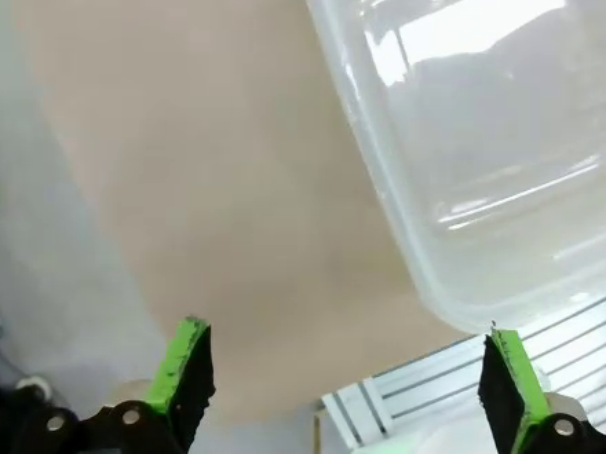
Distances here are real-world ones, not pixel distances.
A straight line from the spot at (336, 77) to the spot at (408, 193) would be 131 mm long.
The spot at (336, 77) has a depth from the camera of 199 mm.
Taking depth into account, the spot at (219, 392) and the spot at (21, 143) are 1114 mm apart.
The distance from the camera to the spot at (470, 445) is 486 mm.
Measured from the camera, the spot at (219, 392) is 356 mm away.
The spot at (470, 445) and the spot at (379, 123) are 378 mm apart.
